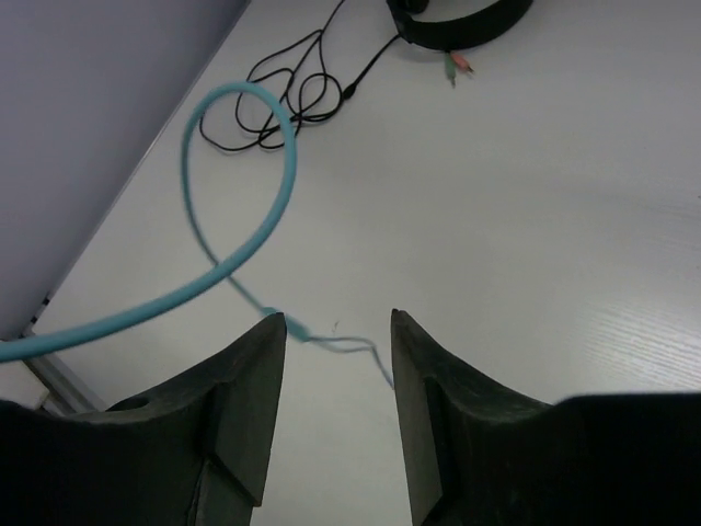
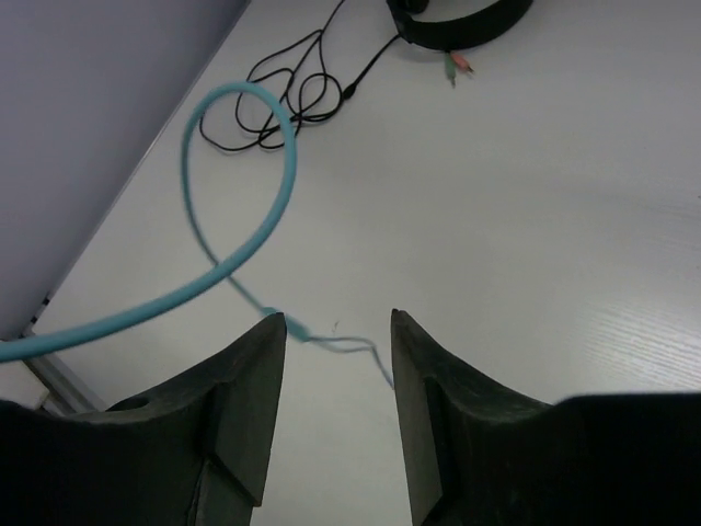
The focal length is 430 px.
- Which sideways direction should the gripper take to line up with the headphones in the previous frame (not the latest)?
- Right.
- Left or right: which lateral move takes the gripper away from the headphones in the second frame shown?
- Left.
